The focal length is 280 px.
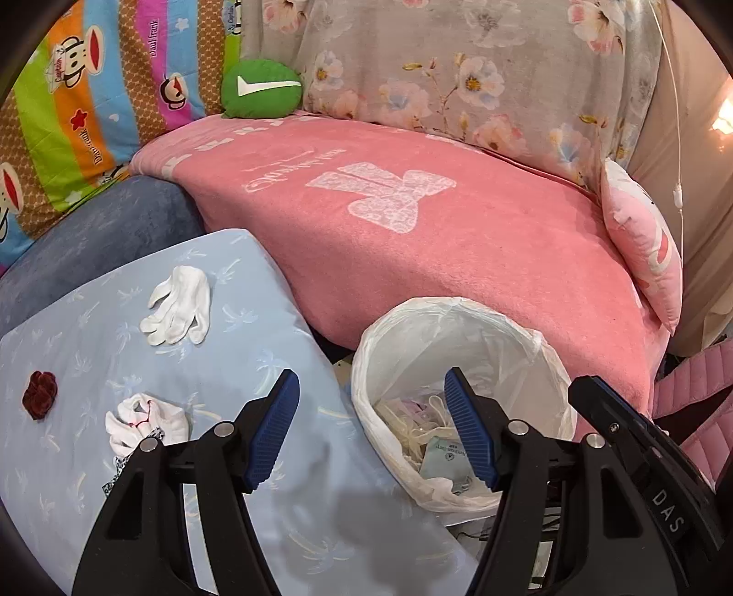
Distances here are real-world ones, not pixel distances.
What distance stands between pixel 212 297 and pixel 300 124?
747 millimetres

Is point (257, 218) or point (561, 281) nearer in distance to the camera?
point (561, 281)

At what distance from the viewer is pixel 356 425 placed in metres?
0.236

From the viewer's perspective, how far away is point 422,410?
1.358 feet

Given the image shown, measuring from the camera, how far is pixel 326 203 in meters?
0.409

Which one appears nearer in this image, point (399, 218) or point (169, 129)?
point (399, 218)

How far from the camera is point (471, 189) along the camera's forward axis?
53.1 centimetres

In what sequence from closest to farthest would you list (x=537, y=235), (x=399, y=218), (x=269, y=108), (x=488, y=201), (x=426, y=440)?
(x=426, y=440) → (x=399, y=218) → (x=537, y=235) → (x=488, y=201) → (x=269, y=108)

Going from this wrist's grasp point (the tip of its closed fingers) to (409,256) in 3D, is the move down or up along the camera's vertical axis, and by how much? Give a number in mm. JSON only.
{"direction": "up", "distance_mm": 91}

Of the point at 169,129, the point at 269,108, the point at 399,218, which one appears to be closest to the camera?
the point at 399,218

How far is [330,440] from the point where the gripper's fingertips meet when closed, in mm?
133

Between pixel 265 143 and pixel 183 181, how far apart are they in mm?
239

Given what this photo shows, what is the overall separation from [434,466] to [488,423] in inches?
12.76

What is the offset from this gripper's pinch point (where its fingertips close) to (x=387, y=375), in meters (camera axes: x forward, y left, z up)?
(0.255, -0.021, -0.072)

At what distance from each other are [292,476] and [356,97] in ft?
3.688

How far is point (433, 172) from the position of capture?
0.565 m

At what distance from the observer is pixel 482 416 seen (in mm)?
82

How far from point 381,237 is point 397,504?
1.031ft

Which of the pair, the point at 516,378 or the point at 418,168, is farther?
the point at 418,168

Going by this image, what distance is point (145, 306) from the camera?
28.9cm

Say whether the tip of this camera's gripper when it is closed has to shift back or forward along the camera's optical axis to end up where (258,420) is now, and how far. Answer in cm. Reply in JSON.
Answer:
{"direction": "back", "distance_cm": 5.0}

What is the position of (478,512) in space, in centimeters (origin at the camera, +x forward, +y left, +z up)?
(17.8, -9.0, -18.2)

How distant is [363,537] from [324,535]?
1.20 inches

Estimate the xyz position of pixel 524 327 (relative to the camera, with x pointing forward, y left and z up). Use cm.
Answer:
(31.9, -19.1, -3.5)

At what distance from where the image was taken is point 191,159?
0.548 m

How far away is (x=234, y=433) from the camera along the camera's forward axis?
0.231ft

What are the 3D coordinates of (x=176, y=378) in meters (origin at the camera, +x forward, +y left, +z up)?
(0.235, 0.206, -0.082)
